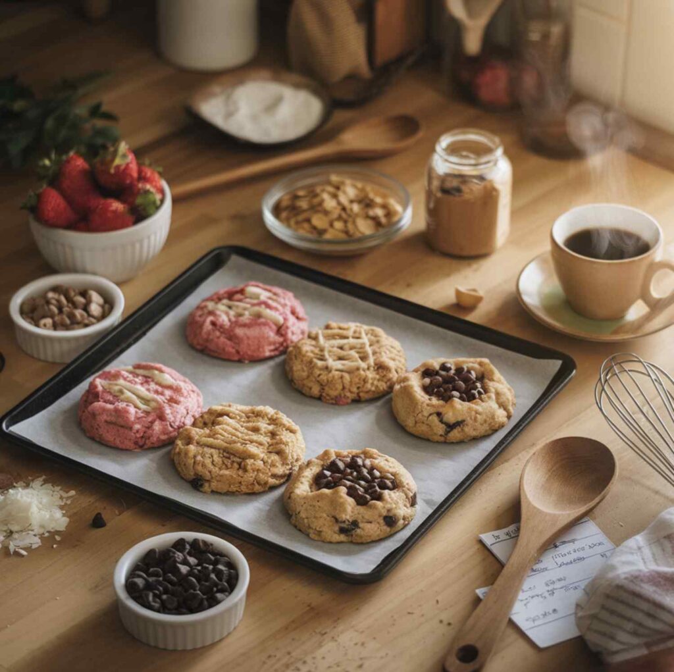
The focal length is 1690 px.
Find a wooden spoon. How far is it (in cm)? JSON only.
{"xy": [337, 149], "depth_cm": 152.9}
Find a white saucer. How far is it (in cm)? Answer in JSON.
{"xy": [564, 316], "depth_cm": 134.1}
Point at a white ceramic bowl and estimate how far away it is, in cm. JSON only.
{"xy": [105, 245], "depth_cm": 135.7}
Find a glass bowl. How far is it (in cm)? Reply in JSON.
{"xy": [330, 242], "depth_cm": 141.2}
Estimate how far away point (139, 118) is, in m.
1.608
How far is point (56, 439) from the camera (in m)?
1.242
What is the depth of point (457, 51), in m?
1.612
